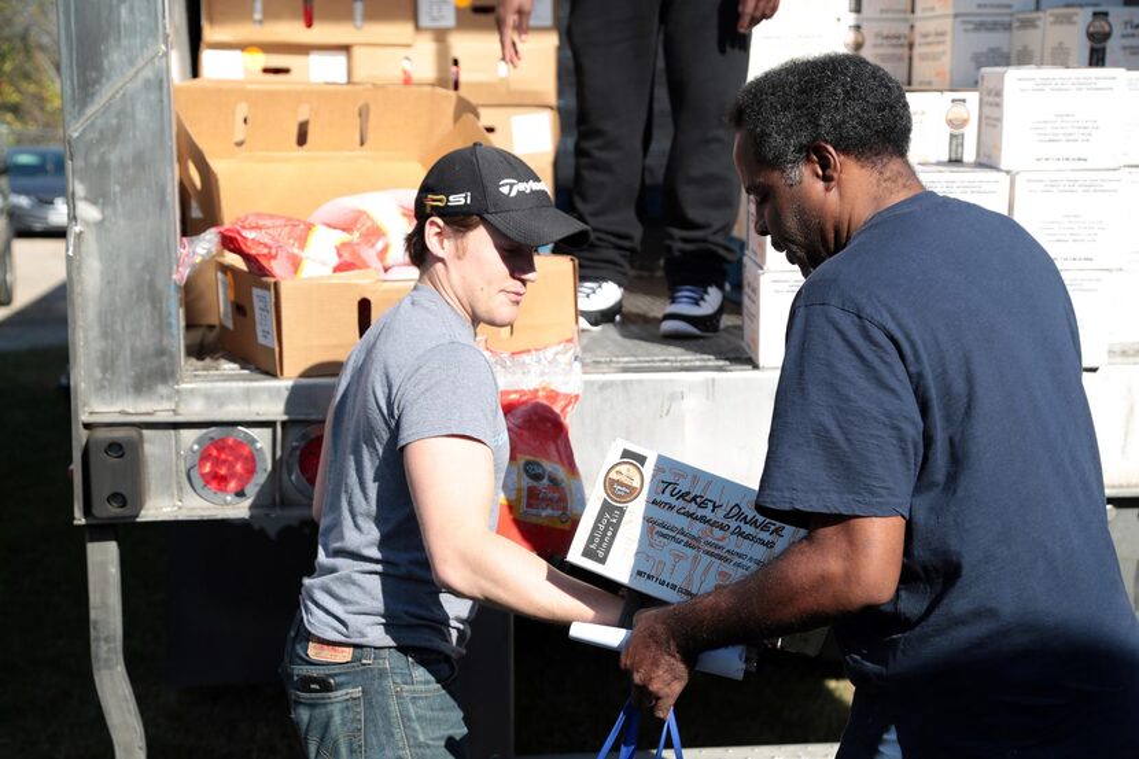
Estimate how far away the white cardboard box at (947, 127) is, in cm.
347.3
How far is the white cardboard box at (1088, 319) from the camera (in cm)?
307.4
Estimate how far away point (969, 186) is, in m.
3.160
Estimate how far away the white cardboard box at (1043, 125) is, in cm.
314.1
